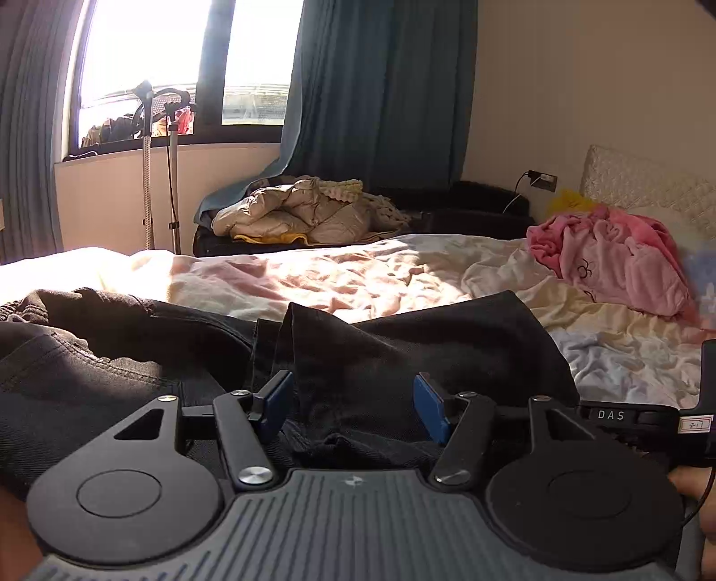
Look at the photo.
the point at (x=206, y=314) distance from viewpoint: 11.5 in.
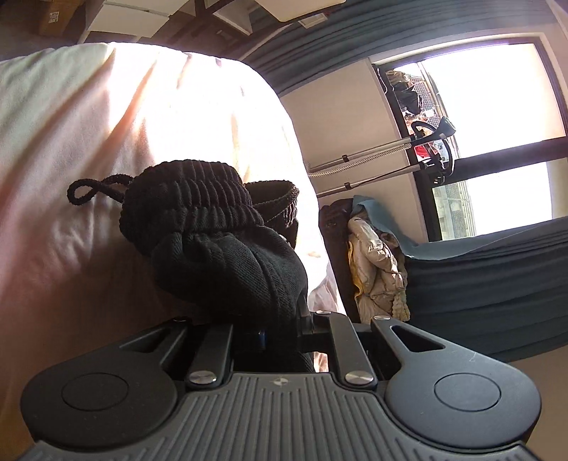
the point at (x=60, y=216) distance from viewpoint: 6.7 in.
